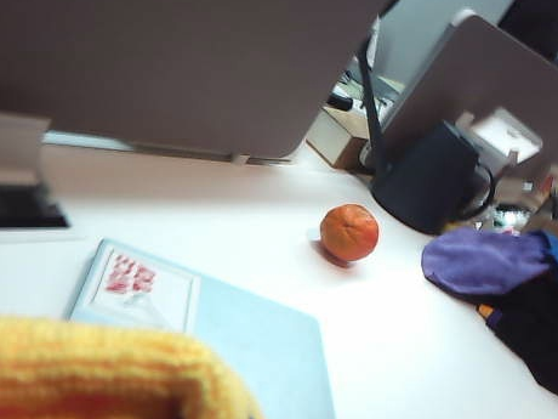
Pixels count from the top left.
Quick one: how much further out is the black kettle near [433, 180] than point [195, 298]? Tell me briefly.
By about 47.7 cm.

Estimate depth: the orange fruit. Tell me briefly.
Estimated at 71.4 cm.

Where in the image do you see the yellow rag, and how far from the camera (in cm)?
[40, 412], 8.9 cm

